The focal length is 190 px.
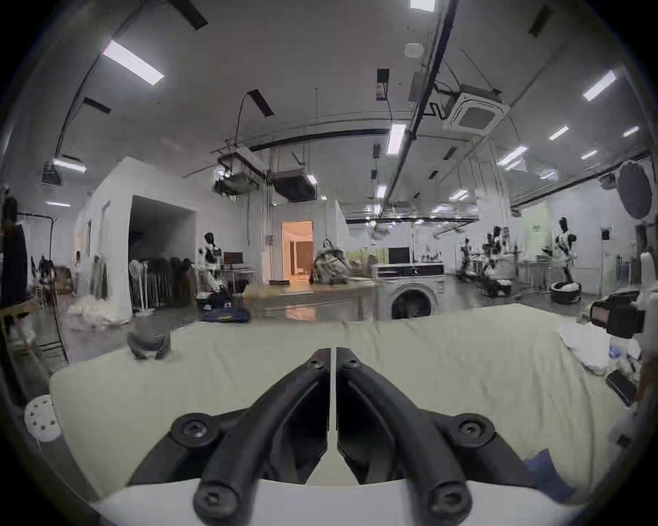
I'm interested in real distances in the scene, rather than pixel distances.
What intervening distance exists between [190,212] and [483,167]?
9.38m

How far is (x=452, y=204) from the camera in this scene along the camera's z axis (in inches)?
269.79

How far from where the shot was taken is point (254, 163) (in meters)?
4.21

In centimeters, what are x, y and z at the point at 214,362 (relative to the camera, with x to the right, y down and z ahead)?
(-37.2, 31.9, 50.8)

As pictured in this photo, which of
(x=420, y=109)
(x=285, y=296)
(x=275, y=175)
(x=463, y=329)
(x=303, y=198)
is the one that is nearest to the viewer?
(x=463, y=329)

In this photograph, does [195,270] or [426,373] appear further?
[195,270]

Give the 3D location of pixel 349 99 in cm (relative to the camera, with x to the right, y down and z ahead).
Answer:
(42.1, -344.3, 312.5)

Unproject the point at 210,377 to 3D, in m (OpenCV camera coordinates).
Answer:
(-0.334, 0.320, 0.423)

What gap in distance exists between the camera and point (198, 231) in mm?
4338

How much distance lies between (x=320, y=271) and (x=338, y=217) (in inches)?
232.77

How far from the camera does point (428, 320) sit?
2.993 ft

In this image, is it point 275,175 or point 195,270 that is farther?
point 275,175

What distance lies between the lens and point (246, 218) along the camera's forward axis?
243.78 inches

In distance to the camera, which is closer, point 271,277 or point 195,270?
point 195,270

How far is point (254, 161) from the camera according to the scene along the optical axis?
163.17 inches

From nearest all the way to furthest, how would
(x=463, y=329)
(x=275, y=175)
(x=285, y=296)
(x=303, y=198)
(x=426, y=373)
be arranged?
(x=426, y=373) → (x=463, y=329) → (x=285, y=296) → (x=275, y=175) → (x=303, y=198)

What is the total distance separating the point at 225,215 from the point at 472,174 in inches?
342.92

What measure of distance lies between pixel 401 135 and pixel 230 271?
5.49m

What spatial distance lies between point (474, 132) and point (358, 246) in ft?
19.42

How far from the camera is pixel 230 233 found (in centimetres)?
558.7

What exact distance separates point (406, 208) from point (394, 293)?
6.94 m

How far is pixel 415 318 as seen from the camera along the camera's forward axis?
960mm

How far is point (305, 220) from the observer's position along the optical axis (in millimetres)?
6724
